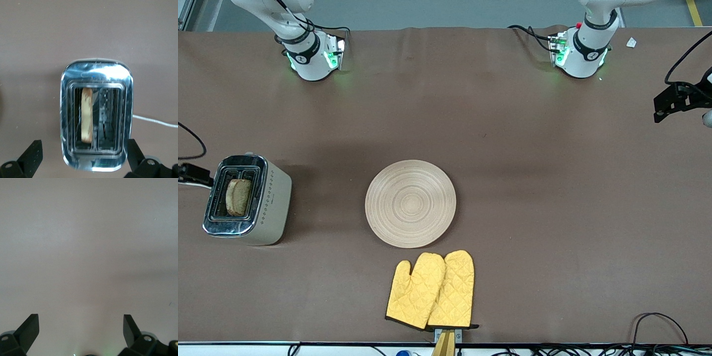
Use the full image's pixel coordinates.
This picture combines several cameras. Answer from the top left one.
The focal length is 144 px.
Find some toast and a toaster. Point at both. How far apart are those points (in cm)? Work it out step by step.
Toast: pixel (86, 115), depth ≈ 28.5 cm
Toaster: pixel (96, 113), depth ≈ 30.5 cm
Gap across the image ≈ 2.0 cm
Depth gap = 30.5 − 28.5 = 2.0 cm
Straight-line distance = √(gap across the image² + depth gap²) = √(2.0² + 2.0²) = 2.8 cm
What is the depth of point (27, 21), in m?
0.44
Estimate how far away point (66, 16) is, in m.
0.44
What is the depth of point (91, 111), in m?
0.28
